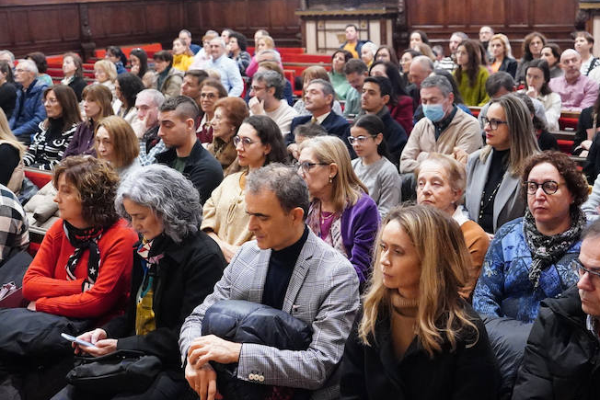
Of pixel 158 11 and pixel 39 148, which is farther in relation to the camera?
pixel 158 11

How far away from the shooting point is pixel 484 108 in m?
3.84

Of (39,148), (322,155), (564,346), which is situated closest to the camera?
(564,346)

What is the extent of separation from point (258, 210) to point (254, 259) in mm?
218

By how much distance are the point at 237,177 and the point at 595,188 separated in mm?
1680

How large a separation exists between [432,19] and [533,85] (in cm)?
569

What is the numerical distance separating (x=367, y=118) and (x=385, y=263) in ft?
6.19

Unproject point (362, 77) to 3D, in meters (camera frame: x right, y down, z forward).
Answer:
(0.52, -1.01, 6.33)

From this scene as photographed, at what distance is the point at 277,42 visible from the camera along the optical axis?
13889 mm

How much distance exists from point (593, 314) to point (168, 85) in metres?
5.37

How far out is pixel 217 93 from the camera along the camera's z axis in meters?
5.27

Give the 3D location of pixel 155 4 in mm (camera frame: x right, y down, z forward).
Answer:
(-2746, -3752, 14929)

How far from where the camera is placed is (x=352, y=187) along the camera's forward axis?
316 cm

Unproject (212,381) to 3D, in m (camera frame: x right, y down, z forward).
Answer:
(-0.25, 0.52, 2.27)

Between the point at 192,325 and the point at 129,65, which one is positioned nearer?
the point at 192,325

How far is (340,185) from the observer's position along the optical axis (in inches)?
123

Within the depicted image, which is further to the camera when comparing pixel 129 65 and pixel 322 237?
pixel 129 65

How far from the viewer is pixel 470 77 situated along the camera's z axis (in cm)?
682

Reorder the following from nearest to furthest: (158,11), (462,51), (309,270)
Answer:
(309,270)
(462,51)
(158,11)

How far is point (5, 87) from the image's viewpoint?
7.53m

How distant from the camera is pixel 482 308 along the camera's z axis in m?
2.53

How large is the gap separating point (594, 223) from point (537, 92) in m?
4.76

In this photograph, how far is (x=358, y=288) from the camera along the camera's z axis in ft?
8.07
